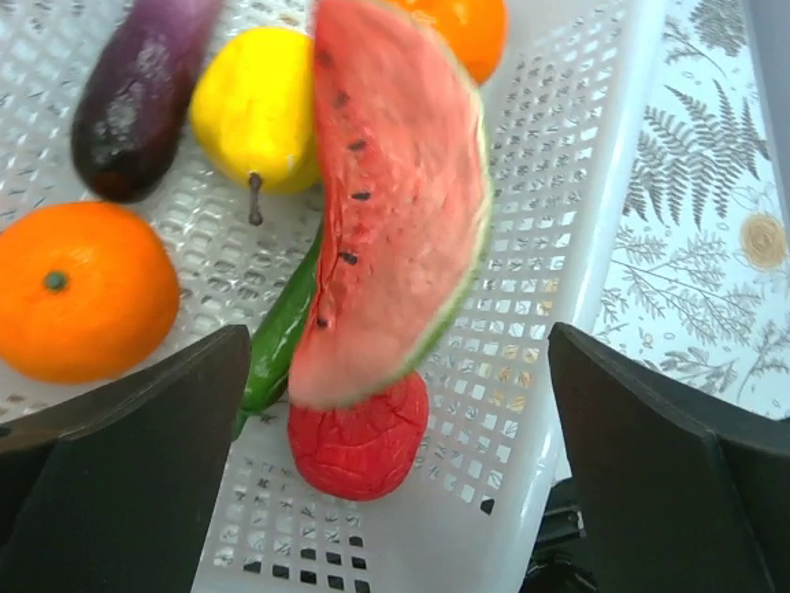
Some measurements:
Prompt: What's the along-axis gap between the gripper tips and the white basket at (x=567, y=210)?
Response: 9 cm

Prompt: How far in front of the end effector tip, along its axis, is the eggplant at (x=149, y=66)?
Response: 14 cm

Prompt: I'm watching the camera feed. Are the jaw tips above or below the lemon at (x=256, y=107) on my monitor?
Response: Below

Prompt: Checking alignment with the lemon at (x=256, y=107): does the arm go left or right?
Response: Left

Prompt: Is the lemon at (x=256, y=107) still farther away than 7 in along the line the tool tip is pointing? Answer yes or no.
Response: No

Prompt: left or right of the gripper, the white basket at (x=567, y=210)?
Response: Right

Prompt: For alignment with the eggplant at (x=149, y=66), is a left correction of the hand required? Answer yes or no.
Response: Yes

